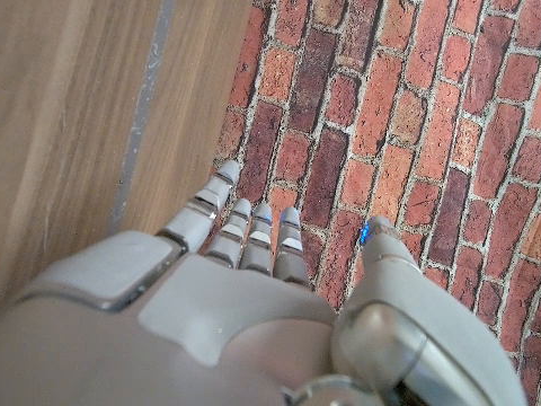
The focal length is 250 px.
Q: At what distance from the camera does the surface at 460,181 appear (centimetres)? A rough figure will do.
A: About 50 cm
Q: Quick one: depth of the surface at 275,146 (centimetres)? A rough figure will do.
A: About 50 cm
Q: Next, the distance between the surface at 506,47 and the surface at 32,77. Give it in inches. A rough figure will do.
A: About 29 in
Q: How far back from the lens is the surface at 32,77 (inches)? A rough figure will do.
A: About 5 in
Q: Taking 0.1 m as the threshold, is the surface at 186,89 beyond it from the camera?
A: Yes
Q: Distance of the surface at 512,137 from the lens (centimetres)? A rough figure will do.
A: About 49 cm
